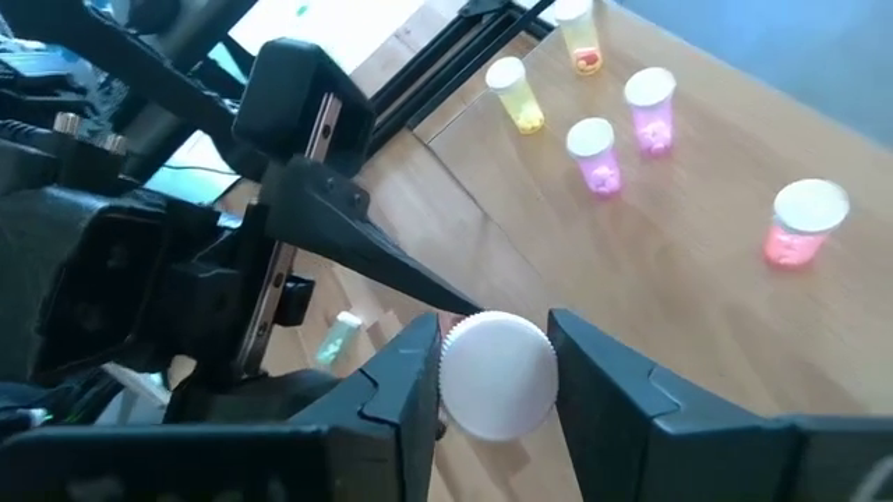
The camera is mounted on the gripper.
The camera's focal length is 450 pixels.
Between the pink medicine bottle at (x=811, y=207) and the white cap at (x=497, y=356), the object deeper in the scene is the pink medicine bottle.
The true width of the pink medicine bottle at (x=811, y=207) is 29 mm.
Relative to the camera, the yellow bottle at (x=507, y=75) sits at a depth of 315 mm.
